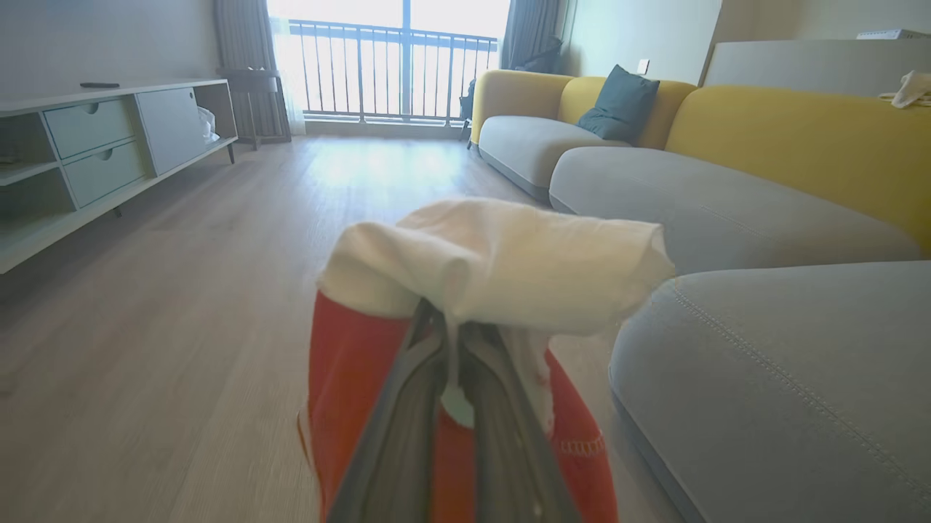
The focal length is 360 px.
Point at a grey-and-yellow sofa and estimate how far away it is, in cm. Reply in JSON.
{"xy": [698, 181], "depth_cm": 111.6}
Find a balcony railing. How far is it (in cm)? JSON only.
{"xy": [385, 70], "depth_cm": 328.9}
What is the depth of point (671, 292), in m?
0.56
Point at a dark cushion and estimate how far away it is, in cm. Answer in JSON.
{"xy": [618, 101], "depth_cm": 190.2}
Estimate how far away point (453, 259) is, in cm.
8.5
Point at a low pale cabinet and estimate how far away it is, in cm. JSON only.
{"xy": [94, 137], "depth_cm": 106.1}
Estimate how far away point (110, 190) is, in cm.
114.4
